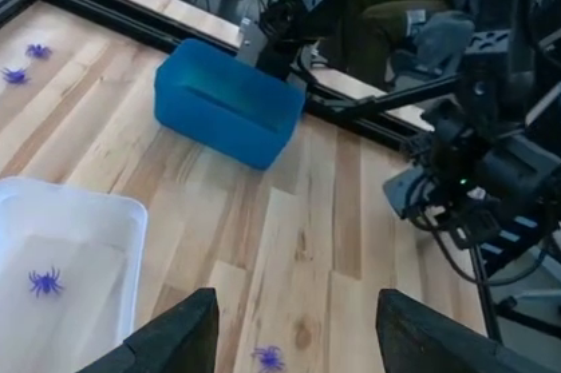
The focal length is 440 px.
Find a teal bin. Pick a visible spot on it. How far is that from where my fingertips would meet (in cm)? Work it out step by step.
Where the fingertips would meet: at (302, 312), depth ≈ 11.0 cm
Teal bin: at (261, 106), depth ≈ 63.0 cm
Forward = object depth − fingertip depth = 63.0 − 11.0 = 52.0 cm
Right of the fingertips ≈ -1.1 cm
Down from the fingertips ≈ -20.8 cm
Straight-line distance = √(forward² + right² + down²) = √(52.0² + (-1.1)² + (-20.8)²) = 56.0 cm
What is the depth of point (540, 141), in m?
2.65
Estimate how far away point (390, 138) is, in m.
0.73
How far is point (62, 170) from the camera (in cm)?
46.8
